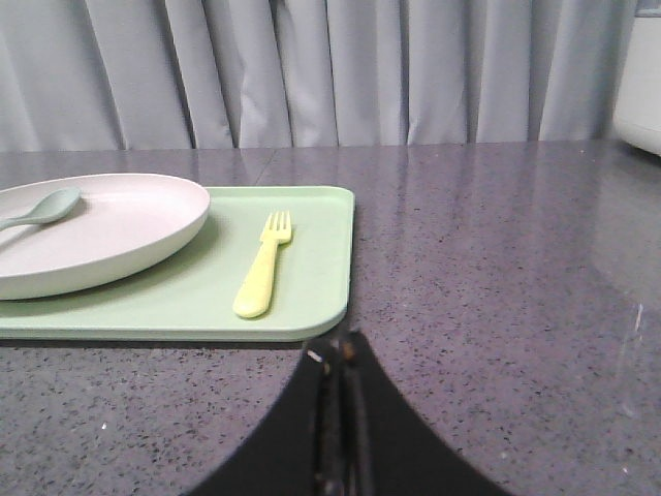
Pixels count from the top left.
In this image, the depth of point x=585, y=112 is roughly 718 millimetres.
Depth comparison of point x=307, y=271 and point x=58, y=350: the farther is point x=307, y=271.
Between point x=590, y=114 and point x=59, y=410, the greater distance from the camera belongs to point x=590, y=114.
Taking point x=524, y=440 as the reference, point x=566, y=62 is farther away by 469 millimetres.
